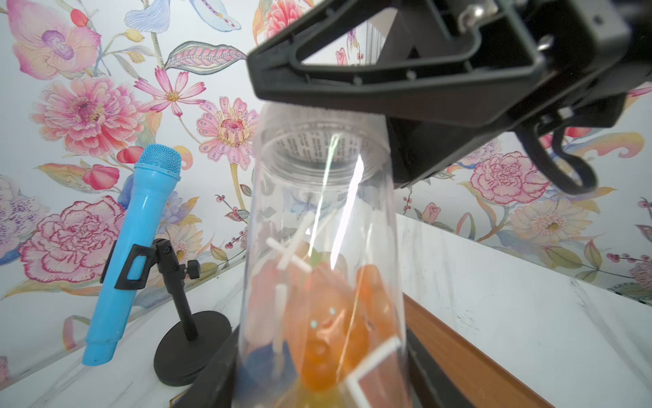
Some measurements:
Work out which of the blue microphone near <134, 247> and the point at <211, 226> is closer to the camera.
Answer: the blue microphone near <134, 247>
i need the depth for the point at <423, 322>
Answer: 39.5 cm
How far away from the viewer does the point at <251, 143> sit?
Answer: 54.4 cm
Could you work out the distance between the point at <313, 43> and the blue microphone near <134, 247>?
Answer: 29.9 cm
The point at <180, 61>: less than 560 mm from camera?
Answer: yes
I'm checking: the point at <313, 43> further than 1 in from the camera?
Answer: yes
